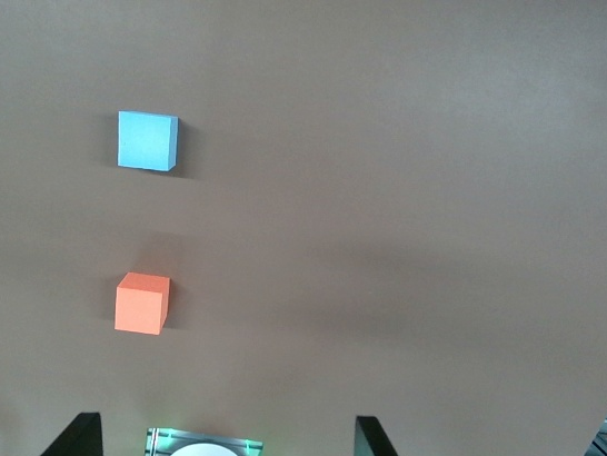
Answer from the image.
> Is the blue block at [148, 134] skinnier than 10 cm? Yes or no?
yes
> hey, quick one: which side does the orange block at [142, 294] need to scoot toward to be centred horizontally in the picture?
right
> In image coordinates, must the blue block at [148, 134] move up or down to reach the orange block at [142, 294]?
down
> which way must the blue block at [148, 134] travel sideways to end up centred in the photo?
right
